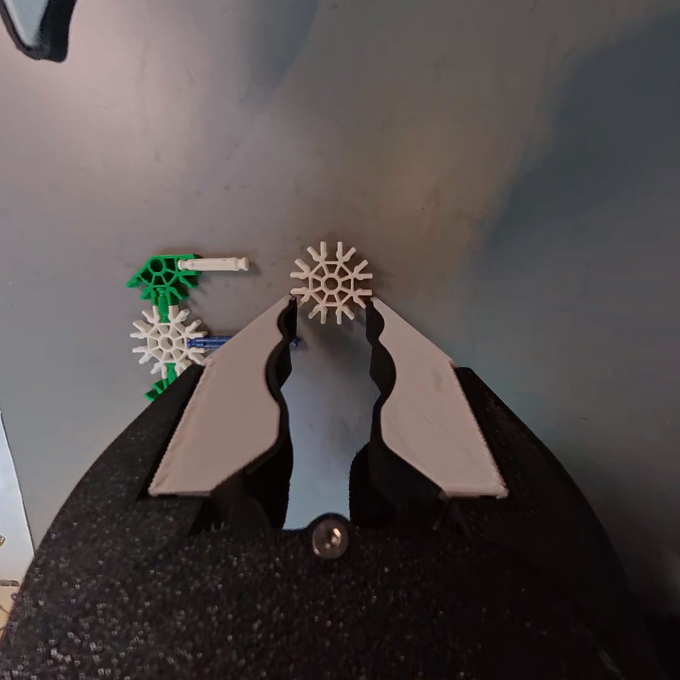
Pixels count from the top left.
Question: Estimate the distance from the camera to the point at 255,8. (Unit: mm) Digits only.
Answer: 130

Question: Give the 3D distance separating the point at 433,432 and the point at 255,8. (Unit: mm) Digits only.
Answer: 177

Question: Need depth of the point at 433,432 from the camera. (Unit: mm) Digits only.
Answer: 76

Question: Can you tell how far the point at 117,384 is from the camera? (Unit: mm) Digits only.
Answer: 173

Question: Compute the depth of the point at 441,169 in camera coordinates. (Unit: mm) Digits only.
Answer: 140

